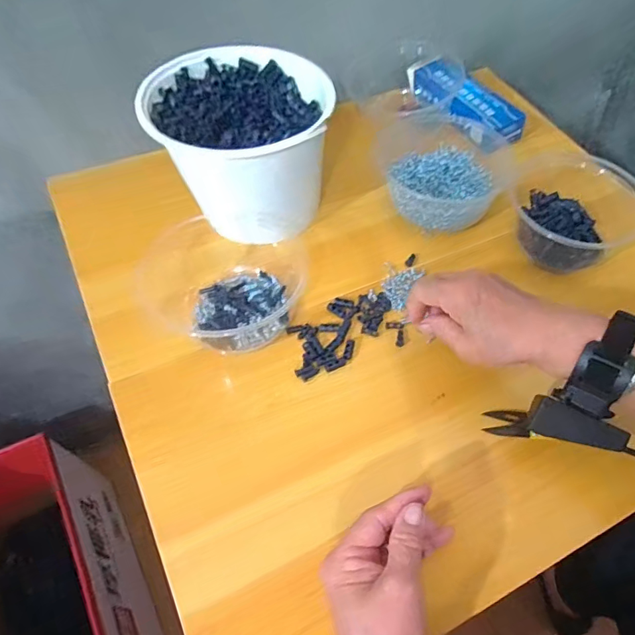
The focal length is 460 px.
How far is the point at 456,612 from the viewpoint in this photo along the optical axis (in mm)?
275

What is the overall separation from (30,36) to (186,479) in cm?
44.8

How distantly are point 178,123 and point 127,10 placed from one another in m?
0.186

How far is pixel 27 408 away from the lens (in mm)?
775

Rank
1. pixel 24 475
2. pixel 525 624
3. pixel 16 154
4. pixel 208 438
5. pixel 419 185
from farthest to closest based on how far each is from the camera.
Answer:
1. pixel 24 475
2. pixel 525 624
3. pixel 16 154
4. pixel 419 185
5. pixel 208 438

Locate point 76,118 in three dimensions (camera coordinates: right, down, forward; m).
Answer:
(-0.245, -0.199, 0.579)

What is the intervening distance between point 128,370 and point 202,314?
3.13 inches

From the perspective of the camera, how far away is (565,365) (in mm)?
299

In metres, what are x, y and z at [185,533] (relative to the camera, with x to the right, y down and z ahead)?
(-0.094, 0.158, 0.330)

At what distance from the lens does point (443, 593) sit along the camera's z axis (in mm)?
284

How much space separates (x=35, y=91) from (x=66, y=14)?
0.077m

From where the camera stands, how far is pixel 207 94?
50.3 centimetres

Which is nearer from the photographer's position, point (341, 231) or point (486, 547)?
point (486, 547)

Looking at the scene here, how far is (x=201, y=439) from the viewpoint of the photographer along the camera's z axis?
1.267 feet

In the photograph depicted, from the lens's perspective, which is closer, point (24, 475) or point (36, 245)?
point (36, 245)

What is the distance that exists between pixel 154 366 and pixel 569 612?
27.15 inches

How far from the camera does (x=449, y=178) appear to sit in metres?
0.529

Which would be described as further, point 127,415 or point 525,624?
point 525,624

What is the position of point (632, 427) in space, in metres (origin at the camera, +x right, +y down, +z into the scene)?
(0.264, 0.091, 0.336)

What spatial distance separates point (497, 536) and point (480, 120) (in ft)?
1.609

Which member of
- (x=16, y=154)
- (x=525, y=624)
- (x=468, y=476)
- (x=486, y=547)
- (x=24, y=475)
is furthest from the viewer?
(x=24, y=475)

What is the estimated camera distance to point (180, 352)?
1.483 ft

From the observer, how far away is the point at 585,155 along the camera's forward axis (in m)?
0.567
